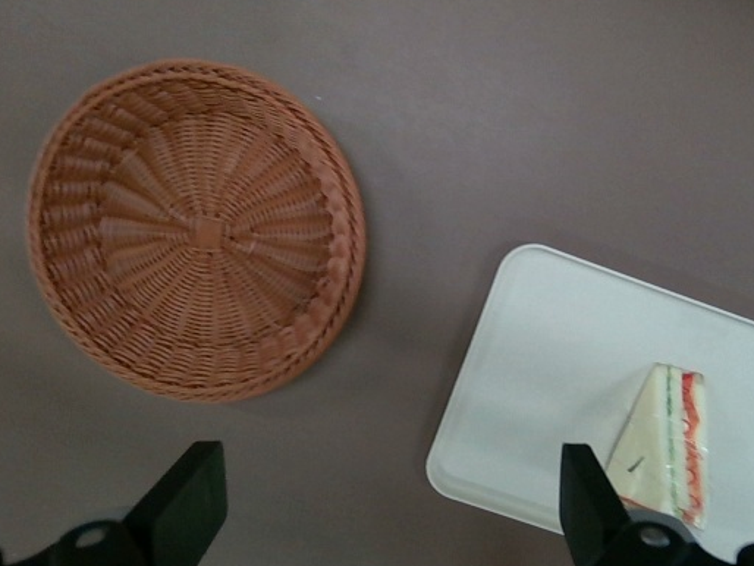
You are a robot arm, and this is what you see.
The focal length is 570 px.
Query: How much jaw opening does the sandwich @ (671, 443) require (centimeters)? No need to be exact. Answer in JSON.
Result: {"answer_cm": 8}
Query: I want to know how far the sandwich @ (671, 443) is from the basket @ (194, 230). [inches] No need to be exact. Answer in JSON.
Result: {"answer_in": 19}
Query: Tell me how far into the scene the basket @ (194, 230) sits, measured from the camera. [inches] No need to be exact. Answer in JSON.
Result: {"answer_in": 21}
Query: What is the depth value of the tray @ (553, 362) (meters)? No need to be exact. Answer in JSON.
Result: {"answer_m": 0.55}
